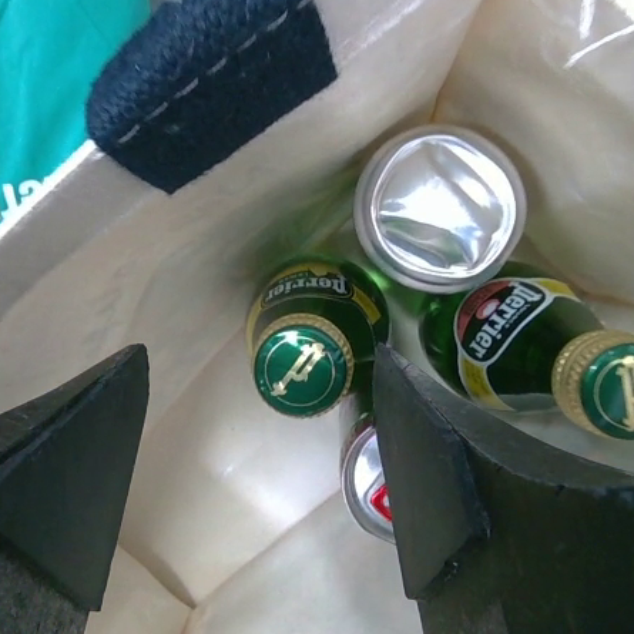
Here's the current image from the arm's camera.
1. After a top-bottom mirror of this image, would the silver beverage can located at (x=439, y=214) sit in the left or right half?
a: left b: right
b
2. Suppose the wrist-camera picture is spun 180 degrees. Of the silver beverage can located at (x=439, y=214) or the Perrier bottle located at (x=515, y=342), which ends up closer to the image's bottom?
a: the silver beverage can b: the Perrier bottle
a
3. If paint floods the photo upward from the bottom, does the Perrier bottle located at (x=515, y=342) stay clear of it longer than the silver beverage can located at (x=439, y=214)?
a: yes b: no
b
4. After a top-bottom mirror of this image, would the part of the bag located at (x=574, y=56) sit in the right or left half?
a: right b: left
a
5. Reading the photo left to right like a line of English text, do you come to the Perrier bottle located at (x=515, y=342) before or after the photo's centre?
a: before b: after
b
